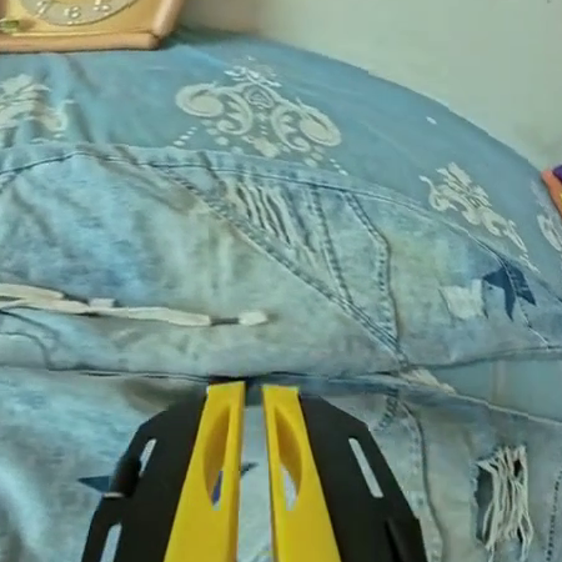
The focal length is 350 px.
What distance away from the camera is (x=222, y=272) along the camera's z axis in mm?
350

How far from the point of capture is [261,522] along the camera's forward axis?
0.228m

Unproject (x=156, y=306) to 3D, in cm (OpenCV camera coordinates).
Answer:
(-10.9, 1.9, 30.1)

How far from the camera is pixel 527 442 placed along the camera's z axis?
0.366 metres

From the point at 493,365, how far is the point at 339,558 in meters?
0.470

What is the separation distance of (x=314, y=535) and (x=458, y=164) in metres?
0.839

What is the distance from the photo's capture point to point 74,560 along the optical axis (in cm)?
16.4

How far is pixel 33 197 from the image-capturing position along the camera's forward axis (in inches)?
12.79

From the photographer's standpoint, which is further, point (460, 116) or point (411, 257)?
point (460, 116)

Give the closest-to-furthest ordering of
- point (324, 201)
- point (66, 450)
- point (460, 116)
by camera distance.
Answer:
point (66, 450) < point (324, 201) < point (460, 116)

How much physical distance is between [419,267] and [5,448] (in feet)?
1.571

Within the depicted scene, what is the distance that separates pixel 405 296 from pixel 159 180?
1.048ft

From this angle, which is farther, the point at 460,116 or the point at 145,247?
the point at 460,116

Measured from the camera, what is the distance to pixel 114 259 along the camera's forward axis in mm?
316

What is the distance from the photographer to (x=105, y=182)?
1.232 ft

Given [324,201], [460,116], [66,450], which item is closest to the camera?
[66,450]

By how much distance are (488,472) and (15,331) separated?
0.505 metres

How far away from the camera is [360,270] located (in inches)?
16.35

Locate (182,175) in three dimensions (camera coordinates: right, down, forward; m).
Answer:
(-0.115, -0.134, 0.425)

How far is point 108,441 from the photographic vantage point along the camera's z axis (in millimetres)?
223

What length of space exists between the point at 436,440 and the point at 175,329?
0.285m

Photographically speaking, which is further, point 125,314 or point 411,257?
point 411,257

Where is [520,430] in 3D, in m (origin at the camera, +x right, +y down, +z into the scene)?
(0.322, 0.168, 0.373)
